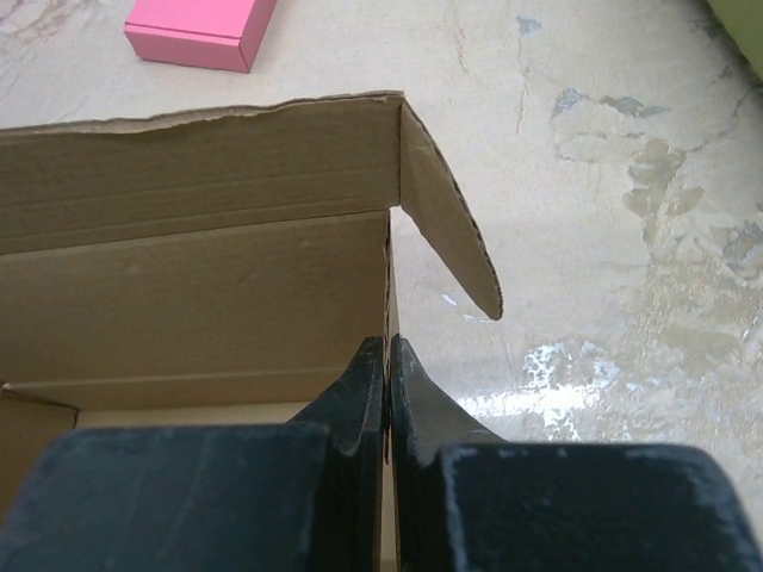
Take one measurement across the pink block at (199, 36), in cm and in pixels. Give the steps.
Actual span: about 8.8 cm
Endpoints: (126, 36), (262, 36)
Span in pixels = 262 - 126 = 136 px
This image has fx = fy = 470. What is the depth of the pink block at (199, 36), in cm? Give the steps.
Distance = focal length * actual span / span in pixels = 470 * 8.8 / 136 = 30.4 cm
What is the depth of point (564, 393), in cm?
23.8
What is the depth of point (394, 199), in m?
0.13
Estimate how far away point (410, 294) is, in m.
0.26
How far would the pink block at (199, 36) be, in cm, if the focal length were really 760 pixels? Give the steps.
Distance = focal length * actual span / span in pixels = 760 * 8.8 / 136 = 49.2 cm
